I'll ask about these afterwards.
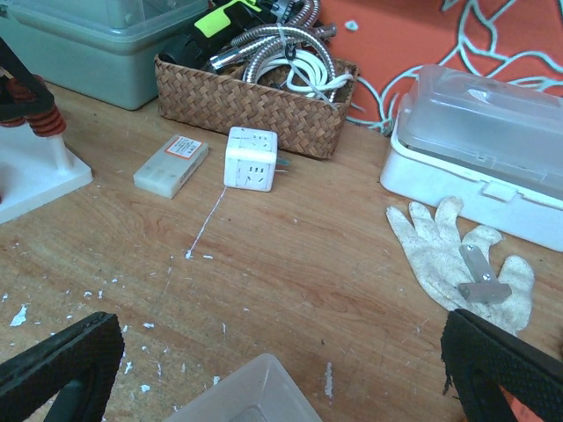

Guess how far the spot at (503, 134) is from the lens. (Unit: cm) approx. 36.7 centimetres
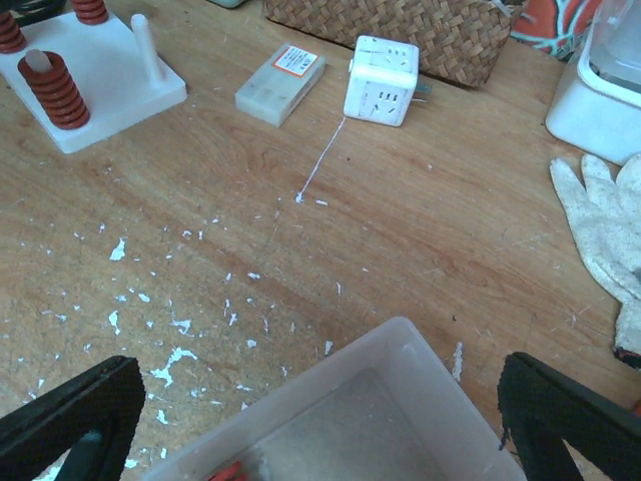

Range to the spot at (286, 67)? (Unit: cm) approx. 37.8 centimetres
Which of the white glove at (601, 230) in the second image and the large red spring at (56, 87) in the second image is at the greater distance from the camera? the white glove
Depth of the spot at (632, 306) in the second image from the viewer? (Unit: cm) approx. 29.4 centimetres
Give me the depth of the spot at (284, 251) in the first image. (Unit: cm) approx. 36.1 centimetres
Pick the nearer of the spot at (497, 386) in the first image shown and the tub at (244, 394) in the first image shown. the spot at (497, 386) in the first image shown
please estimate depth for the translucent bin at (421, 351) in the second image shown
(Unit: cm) approx. 19.8 centimetres
